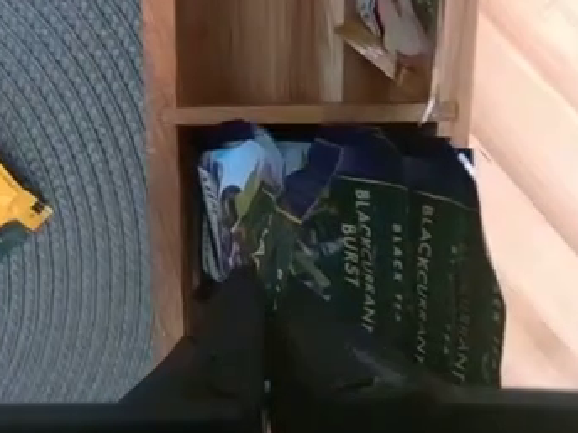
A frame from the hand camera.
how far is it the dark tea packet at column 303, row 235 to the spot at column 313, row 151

0.019 m

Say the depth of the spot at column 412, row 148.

0.120 m

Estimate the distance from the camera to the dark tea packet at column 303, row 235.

0.121 m

